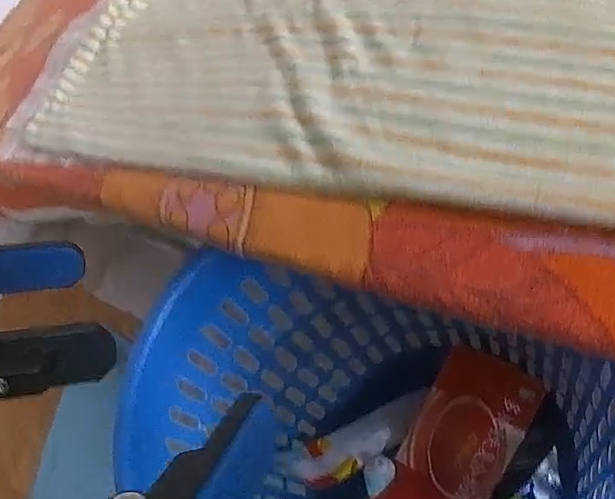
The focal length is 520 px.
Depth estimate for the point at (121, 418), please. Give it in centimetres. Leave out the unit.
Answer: 24.9
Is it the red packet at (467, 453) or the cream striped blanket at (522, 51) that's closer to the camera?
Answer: cream striped blanket
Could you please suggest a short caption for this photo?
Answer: Blue basket beside striped fabric
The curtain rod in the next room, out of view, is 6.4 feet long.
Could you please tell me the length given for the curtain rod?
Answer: 6.4 feet
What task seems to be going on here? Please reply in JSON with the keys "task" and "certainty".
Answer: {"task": "placing items into or taking items out of a blue basket", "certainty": "low"}
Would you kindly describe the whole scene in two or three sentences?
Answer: A blue plastic basket with slotted sides holds a red box and some other packaging. Above it is a cream striped cloth lying on orange and red patterned fabric. Blue and black gripper parts reach in from the left and bottom of the view.
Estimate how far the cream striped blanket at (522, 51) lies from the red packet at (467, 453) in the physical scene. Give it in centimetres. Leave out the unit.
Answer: 26.9
